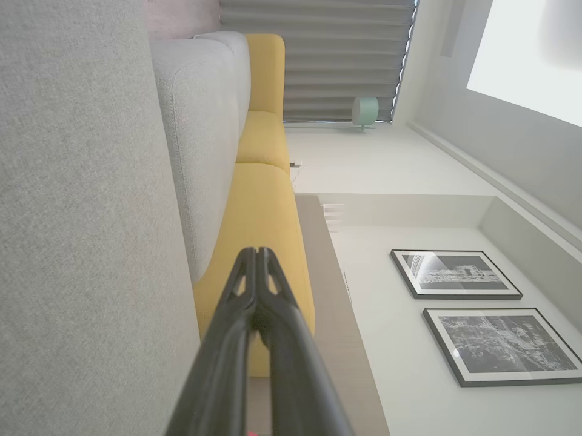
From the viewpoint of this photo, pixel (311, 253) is 157cm away.
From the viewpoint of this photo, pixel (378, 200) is 224cm away.
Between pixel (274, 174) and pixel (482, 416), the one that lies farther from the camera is pixel (274, 174).
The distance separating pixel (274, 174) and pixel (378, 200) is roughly 94cm.
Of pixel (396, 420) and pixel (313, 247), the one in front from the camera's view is pixel (396, 420).
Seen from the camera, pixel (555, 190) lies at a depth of 210cm.
